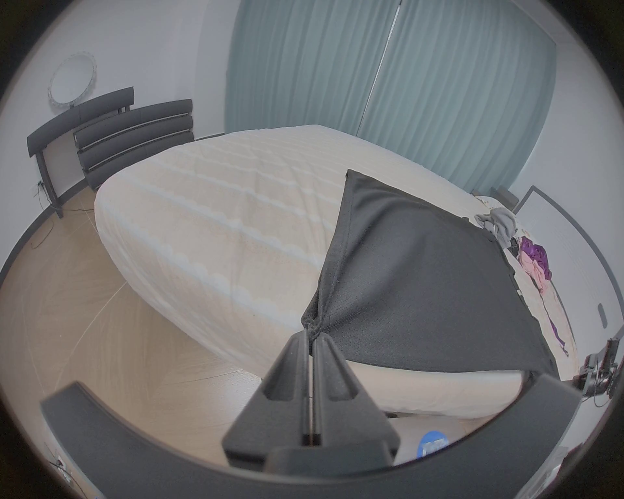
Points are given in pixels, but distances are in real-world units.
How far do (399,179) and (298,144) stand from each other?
38.5 cm

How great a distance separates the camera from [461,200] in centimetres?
69.7

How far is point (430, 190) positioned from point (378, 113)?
1.16 metres

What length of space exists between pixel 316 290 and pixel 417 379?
146 millimetres

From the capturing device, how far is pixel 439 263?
233 millimetres

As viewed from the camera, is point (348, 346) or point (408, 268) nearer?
point (348, 346)

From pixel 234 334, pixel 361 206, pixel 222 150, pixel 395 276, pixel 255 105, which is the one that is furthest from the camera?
pixel 255 105

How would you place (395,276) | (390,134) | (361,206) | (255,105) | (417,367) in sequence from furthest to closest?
1. (255,105)
2. (390,134)
3. (361,206)
4. (395,276)
5. (417,367)

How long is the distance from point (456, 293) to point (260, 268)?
27.6 cm

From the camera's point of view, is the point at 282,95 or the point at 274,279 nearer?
the point at 274,279

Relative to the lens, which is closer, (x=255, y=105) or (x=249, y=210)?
(x=249, y=210)

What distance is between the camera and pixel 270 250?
193 mm

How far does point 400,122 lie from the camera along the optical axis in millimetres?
1164

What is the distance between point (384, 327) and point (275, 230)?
0.567ft

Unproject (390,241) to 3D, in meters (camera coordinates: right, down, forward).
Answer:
(0.119, -0.012, 0.238)

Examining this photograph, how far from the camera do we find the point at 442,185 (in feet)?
2.54

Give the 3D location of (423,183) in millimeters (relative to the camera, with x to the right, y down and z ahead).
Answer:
(502, -294, 632)

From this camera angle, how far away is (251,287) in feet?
0.53

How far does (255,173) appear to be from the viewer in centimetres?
31.2

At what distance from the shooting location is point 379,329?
0.483ft

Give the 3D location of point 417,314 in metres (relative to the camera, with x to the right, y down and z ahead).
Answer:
(0.122, 0.075, 0.167)

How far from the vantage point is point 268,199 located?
0.854ft

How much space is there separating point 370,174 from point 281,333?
496 millimetres
